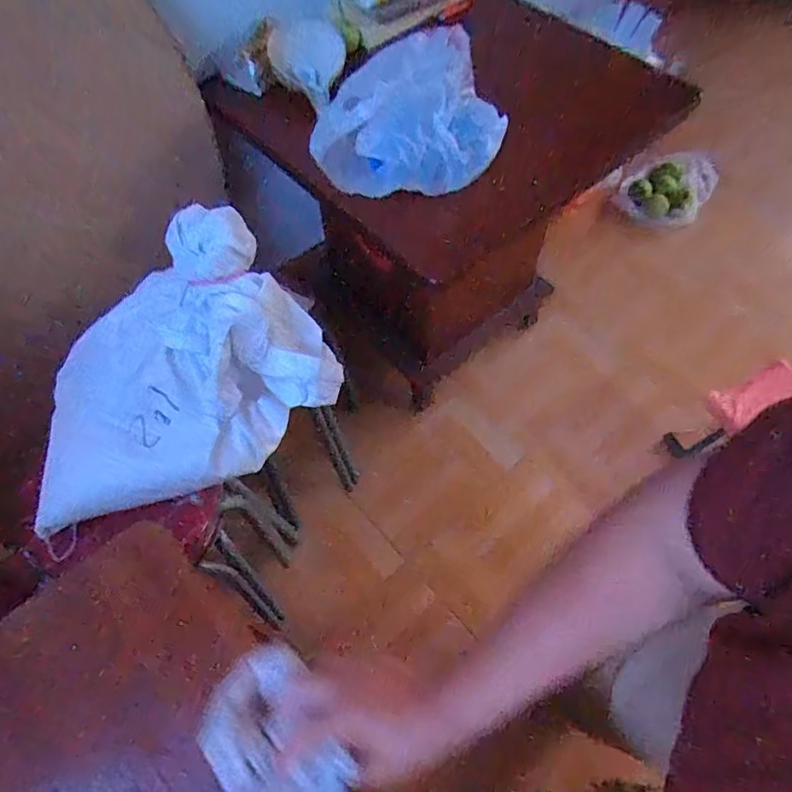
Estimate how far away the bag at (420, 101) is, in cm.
86.6
